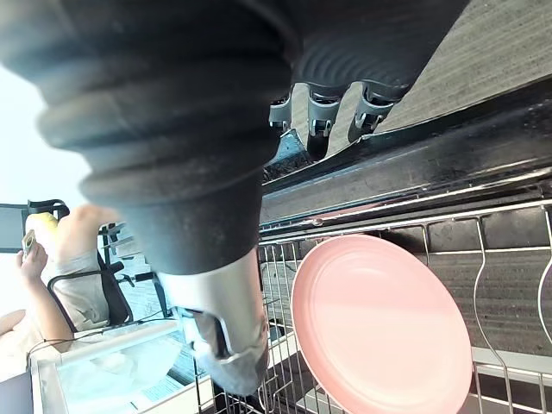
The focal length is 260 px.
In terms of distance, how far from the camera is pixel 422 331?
0.807 feet

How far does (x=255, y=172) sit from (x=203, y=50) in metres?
0.026

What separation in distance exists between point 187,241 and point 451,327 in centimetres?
24.7

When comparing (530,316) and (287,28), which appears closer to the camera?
(287,28)

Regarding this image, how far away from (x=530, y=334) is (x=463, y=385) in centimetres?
6.4

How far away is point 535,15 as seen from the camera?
1.590 ft

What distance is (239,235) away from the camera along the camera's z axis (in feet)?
0.210

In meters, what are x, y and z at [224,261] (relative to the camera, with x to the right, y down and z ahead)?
(-0.011, 0.011, 0.064)

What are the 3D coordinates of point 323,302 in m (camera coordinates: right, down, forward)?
(0.069, 0.107, 0.331)

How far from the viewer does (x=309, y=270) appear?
12.87 inches

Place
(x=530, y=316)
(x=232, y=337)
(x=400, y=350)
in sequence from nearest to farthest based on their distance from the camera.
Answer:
(x=232, y=337) < (x=530, y=316) < (x=400, y=350)

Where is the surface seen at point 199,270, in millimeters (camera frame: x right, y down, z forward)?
(-17, 12, 62)

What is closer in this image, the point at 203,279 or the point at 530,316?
the point at 203,279

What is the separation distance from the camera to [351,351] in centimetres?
30.9

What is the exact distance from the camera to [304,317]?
0.343 meters

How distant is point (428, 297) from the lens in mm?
231

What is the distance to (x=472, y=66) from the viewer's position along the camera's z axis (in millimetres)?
571

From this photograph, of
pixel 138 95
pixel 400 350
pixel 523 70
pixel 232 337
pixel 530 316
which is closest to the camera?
pixel 138 95

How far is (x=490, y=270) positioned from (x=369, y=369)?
0.549ft

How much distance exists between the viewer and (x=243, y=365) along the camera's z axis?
6.9 centimetres

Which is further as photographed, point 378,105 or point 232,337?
point 378,105

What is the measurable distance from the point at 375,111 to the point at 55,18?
0.139 m

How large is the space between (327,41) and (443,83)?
0.732 meters
